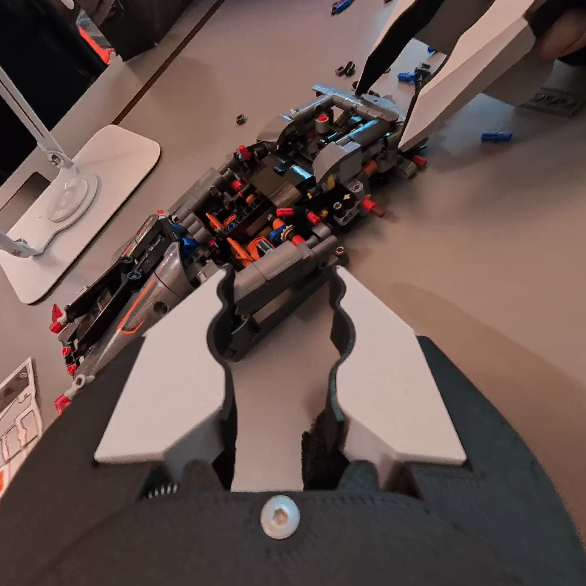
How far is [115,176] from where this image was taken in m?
0.351

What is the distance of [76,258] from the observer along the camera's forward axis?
0.316 m

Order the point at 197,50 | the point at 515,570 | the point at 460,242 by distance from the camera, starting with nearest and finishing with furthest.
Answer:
the point at 515,570
the point at 460,242
the point at 197,50

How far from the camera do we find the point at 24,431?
243mm

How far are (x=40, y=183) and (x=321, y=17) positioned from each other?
418 mm

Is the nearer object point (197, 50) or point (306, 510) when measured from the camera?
point (306, 510)

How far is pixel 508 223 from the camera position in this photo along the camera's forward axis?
17.8cm

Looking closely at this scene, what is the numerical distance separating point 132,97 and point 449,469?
0.544m

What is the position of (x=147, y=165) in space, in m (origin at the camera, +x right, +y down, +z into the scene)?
(-0.160, -0.139, 0.338)

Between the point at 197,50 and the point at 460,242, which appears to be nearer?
the point at 460,242

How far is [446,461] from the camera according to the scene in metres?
0.061

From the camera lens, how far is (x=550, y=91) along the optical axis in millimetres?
200

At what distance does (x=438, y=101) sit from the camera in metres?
0.158

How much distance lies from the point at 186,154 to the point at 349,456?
0.337 meters

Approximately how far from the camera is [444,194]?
0.200 metres

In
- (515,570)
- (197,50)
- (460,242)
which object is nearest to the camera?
(515,570)

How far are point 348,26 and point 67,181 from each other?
0.358 metres

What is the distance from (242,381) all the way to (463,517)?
156 millimetres

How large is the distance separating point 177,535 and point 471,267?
0.181m

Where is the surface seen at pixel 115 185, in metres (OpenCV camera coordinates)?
(-0.200, -0.120, 0.345)

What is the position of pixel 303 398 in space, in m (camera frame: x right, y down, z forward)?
(0.006, 0.061, 0.177)

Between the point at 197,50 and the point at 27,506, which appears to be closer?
the point at 27,506

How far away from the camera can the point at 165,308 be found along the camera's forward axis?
0.173 metres
